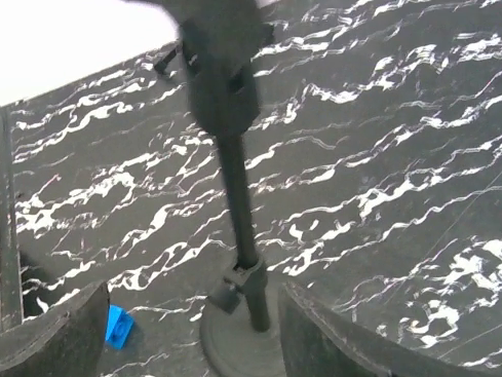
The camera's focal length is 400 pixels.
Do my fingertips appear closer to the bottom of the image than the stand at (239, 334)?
No.

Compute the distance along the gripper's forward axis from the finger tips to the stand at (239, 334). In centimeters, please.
Still 8.9 cm.

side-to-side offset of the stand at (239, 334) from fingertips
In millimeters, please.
Something like 41 mm to the right.

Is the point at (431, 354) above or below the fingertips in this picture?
The point at (431, 354) appears below the fingertips in the picture.

